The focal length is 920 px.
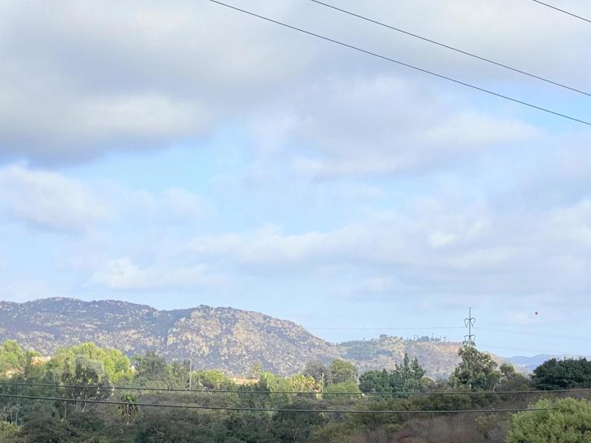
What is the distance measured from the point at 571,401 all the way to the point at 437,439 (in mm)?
10531

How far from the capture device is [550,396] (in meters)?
54.9

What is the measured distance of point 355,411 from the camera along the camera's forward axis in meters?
60.8

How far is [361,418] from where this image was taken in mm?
58841

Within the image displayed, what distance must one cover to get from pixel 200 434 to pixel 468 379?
21174mm

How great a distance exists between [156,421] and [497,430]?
2700cm

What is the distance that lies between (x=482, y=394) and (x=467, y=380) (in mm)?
9996

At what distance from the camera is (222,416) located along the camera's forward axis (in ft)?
232

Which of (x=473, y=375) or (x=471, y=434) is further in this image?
(x=473, y=375)

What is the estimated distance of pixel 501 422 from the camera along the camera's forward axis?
1893 inches

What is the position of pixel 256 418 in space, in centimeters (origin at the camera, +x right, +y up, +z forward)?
(-302, -1524, 7018)

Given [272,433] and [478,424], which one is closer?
[478,424]

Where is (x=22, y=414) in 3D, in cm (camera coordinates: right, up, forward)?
(-2286, -1614, 7601)

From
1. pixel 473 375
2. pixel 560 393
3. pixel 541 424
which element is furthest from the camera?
pixel 473 375

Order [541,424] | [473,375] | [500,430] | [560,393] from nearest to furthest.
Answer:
1. [541,424]
2. [500,430]
3. [560,393]
4. [473,375]

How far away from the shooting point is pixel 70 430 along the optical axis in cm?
5191

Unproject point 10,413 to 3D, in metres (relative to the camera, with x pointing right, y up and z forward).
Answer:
(-22.31, -15.01, 70.99)

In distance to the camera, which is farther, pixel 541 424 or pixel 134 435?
pixel 134 435

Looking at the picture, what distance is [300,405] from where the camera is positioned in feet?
253

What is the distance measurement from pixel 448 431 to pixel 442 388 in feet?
97.2

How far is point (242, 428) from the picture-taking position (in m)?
66.9

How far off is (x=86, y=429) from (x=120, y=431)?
14.3 ft

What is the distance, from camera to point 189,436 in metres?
63.3
